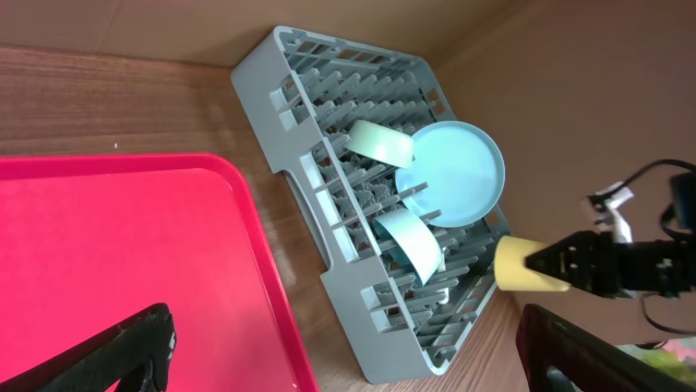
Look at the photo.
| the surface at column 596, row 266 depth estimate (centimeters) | 40 |
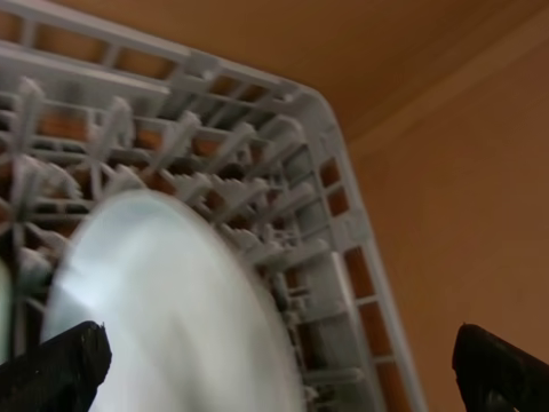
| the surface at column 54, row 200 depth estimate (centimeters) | 26 |
